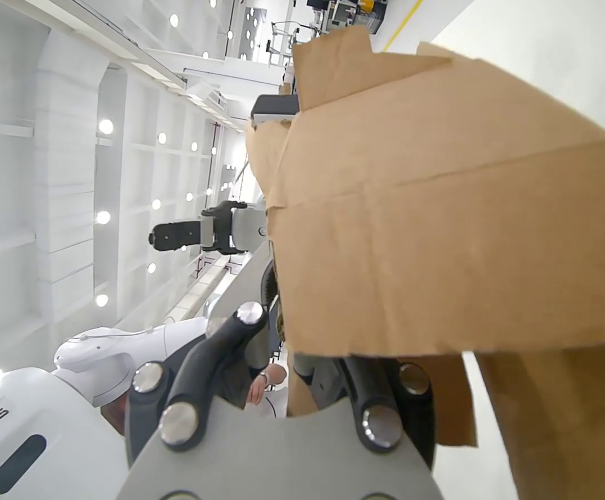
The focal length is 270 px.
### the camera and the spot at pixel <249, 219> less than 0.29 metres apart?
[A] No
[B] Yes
[B]

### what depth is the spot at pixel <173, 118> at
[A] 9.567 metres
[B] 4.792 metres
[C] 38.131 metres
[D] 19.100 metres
[B]

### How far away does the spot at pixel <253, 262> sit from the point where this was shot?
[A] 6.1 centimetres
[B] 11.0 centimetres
[B]

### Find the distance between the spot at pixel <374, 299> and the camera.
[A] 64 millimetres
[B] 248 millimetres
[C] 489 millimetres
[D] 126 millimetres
[A]

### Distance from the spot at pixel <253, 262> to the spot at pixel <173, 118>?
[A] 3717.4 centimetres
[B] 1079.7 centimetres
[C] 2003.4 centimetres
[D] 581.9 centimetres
[D]

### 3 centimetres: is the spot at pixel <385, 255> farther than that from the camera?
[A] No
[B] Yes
[B]

